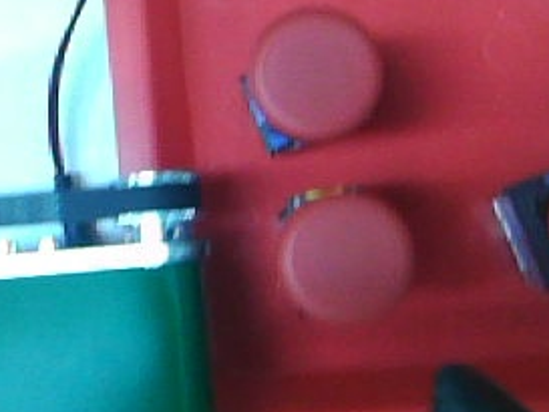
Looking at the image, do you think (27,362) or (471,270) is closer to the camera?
(27,362)

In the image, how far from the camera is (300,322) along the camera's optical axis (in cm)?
34.9

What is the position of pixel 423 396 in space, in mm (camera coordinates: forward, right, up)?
(332, 48, -62)

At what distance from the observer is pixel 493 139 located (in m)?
0.353

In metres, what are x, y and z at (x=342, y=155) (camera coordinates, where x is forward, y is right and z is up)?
(0.351, 0.024, 0.018)

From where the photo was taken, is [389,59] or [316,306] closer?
[316,306]

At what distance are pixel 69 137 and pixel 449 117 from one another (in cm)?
13.4

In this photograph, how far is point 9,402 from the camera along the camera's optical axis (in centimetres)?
27.8

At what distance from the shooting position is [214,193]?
349mm

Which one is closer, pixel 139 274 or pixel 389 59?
pixel 139 274

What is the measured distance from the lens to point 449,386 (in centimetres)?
10.9

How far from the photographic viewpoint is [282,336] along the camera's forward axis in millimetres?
348

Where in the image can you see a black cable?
(57,79)

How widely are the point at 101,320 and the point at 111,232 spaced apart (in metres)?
0.027

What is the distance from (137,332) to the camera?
0.280 metres

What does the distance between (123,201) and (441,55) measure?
134 mm

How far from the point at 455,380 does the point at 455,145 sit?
249 millimetres

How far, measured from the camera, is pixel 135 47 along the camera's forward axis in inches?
12.83
